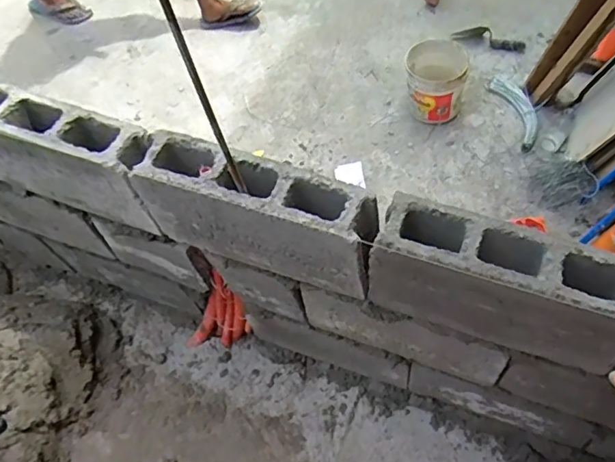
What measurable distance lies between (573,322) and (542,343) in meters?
0.11

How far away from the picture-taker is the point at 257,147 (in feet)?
6.19

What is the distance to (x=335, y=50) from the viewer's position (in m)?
2.08

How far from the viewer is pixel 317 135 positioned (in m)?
1.86

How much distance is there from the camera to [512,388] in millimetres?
1007

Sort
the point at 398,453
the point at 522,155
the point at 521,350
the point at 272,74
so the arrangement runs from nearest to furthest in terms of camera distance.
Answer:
the point at 521,350
the point at 398,453
the point at 522,155
the point at 272,74

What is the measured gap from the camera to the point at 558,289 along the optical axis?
692 mm

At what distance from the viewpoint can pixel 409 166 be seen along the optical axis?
1.75 meters

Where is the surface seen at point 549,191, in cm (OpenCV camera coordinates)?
(72.7, -11.8, 156.5)

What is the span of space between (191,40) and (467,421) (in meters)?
1.68

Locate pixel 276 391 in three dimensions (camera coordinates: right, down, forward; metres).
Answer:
(-0.075, 0.409, 1.401)

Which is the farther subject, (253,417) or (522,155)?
(522,155)

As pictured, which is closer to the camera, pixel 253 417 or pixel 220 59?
pixel 253 417

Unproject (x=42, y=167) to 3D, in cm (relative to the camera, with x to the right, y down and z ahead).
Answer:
(-46.0, -11.0, 103.3)

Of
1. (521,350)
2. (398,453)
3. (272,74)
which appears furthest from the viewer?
(272,74)

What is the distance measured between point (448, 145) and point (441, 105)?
0.13m

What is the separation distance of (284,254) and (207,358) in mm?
653

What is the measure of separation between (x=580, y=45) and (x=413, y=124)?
0.56 meters

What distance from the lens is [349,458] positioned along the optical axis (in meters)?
1.29

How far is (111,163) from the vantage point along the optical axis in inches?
36.18

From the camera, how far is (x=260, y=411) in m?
1.39

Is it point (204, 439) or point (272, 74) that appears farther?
point (272, 74)

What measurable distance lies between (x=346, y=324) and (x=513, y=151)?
99.8cm
